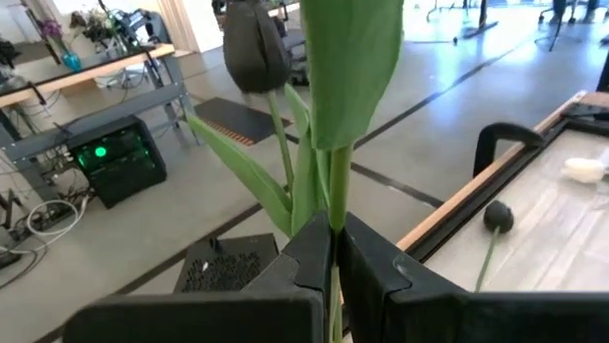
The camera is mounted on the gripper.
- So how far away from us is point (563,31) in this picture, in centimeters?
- approximately 346.8cm
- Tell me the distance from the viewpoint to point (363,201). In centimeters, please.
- approximately 178.7cm
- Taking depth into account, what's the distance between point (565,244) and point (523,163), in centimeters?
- approximately 16.3cm
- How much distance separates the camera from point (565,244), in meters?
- approximately 0.384m
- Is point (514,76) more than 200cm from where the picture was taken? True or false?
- true
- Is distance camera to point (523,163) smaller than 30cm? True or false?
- false
